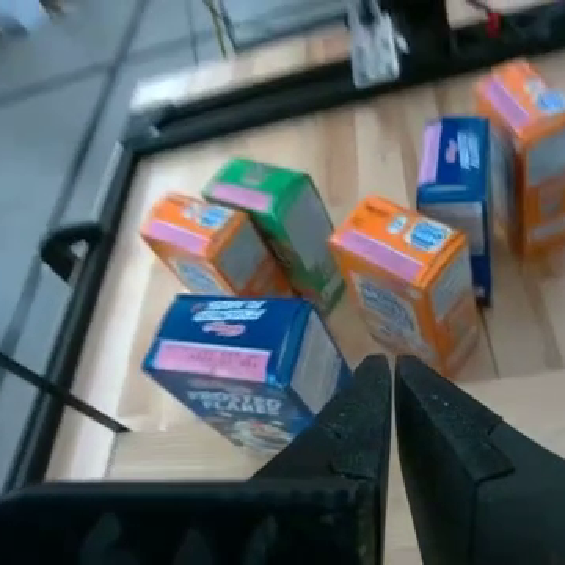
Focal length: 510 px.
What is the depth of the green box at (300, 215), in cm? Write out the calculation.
True span: about 4.8 cm
Edges: (270, 245), (319, 197)
Span in the image = sqrt((319 - 270)^2 + (245 - 197)^2) = 69 px
Distance = focal length * true span / span in the image = 510 * 4.8 / 69 = 35.5 cm
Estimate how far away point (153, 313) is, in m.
0.47
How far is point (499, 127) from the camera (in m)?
0.33
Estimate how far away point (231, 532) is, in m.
0.04
